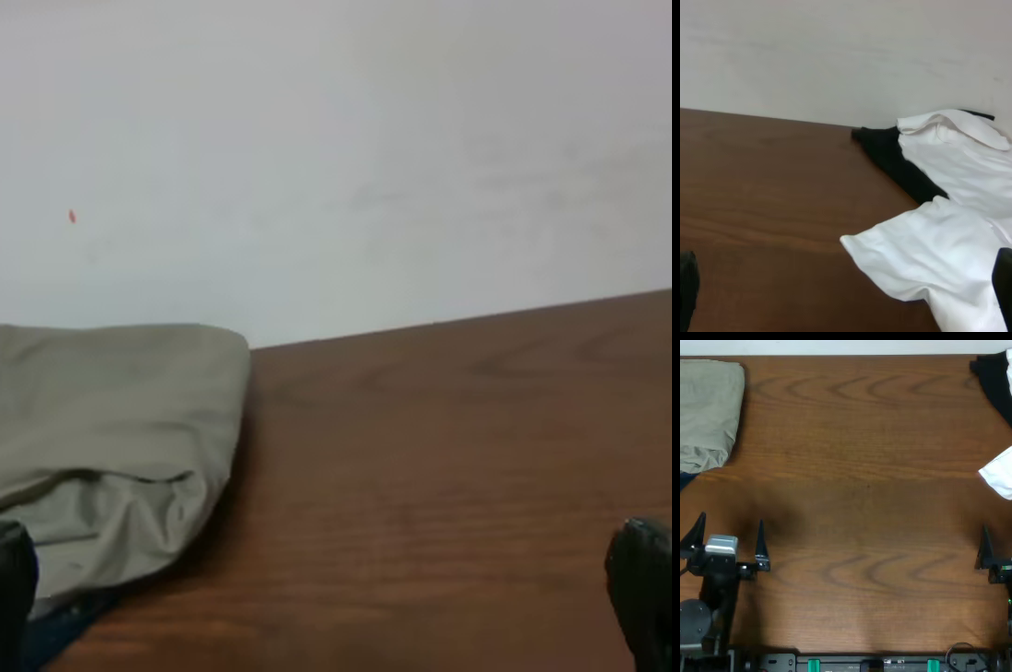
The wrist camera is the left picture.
Input: Looking from the camera, how much further away is point <593, 308> than point <154, 365> in centimeters? A rough figure will do.
Output: Looks like 18 centimeters.
Input: which of the pale wall at pixel <374, 152> and point <124, 499> does the camera see from farther away
Output: The pale wall at pixel <374, 152> is more distant.
Input: Quick one: depth of point <196, 463> in centimeters? A rough figure will do.
Output: The depth is 34 centimeters.
Input: I want to know how far point <247, 311> is from the camera. (in centimeters) A rough figure will do.
Output: I'd say 63 centimeters.
Input: What distance separates point <77, 38> from the camera in centimeters? A rough figure will do.
Output: 51 centimeters.
Input: Camera-to-point <157, 83> range in centimeters? A rough figure will do.
Output: I'd estimate 53 centimeters.
Input: How much distance lies between the pale wall at pixel <374, 152> and point <247, 311>, point to point in centimeters? A rough figure will do.
Output: It's about 20 centimeters.
